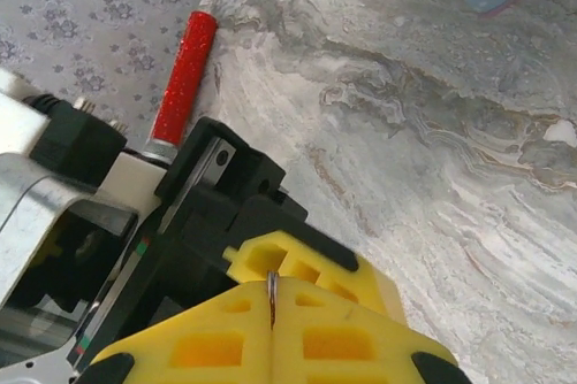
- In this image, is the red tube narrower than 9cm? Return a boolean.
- True
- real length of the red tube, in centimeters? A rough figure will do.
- About 18cm, I think.
